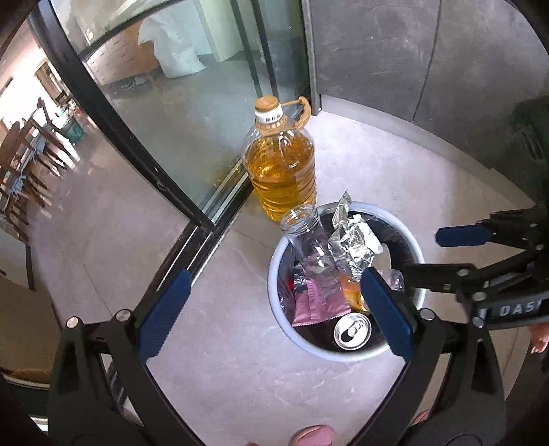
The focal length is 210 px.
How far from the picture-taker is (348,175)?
537 millimetres

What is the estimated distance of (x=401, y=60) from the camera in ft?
1.22

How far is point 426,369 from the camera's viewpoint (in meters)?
0.04
